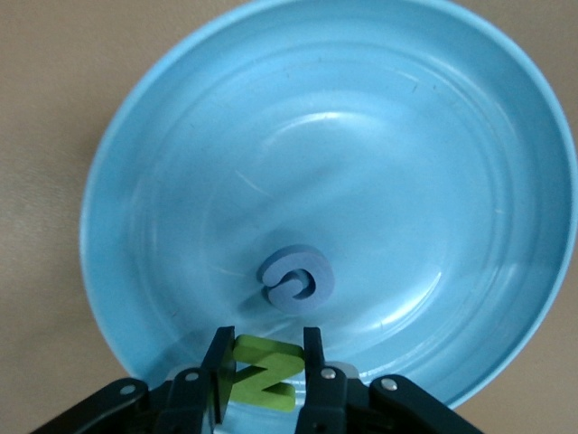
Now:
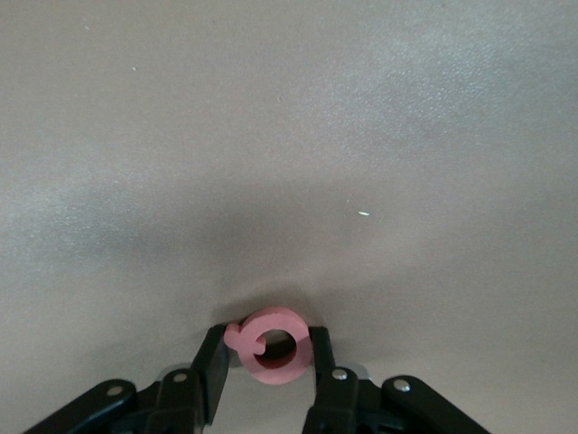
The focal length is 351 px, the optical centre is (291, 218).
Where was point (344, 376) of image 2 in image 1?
on the gripper
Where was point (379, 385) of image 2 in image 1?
on the gripper
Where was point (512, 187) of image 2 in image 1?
[16, 404]
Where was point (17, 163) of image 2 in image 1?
out of view
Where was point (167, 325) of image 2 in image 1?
out of view
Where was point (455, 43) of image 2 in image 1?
out of view
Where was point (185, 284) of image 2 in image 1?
out of view
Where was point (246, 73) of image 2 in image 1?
out of view
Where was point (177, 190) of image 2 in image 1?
out of view
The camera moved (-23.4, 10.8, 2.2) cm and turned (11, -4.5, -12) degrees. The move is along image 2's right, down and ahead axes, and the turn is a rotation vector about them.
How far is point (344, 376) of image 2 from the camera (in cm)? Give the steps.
In image 1: it moves with the camera, so can't triangulate
Depth ≈ 11.4 cm
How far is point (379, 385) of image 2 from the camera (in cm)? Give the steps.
In image 1: it moves with the camera, so can't triangulate
Depth ≈ 15.7 cm
